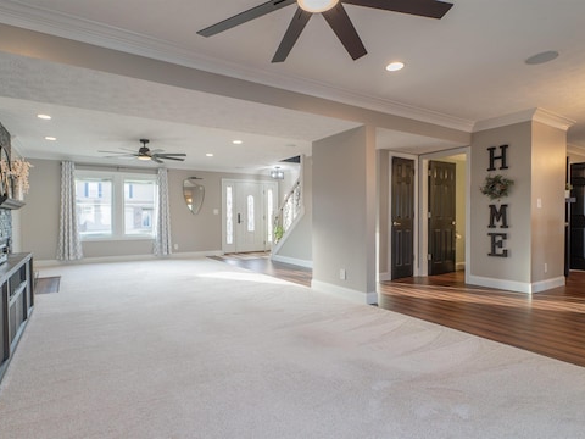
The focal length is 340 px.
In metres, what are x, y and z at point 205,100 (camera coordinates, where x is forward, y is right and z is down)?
(3.25, -0.86, -1.16)

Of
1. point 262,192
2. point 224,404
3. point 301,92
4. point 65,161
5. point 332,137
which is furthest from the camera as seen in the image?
point 262,192

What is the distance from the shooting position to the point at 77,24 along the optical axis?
240 cm

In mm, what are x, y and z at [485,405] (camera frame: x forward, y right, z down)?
(2054, 1101, 1071)

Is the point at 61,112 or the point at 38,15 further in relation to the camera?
the point at 61,112

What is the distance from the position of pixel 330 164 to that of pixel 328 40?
6.83 feet

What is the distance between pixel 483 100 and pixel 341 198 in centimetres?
209

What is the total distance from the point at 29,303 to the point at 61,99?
2.23 metres

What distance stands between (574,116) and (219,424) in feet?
19.9

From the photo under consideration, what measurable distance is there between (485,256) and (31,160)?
8.94m

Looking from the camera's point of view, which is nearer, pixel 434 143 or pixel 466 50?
pixel 466 50

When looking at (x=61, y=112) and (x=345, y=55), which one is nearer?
(x=345, y=55)

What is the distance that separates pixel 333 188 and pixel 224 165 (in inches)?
191

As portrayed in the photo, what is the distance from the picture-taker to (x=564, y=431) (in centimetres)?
184

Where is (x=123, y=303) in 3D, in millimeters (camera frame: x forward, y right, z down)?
(4134, -2156, 1061)

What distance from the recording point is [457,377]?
7.85 feet

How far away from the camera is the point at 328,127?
4307mm

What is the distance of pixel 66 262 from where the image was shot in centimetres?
728

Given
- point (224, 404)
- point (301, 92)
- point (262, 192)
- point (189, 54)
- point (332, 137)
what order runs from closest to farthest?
point (224, 404), point (189, 54), point (301, 92), point (332, 137), point (262, 192)

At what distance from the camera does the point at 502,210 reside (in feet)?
17.1

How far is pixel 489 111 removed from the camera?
16.0ft

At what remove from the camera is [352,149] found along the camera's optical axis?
4437 millimetres

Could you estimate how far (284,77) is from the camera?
3.47m
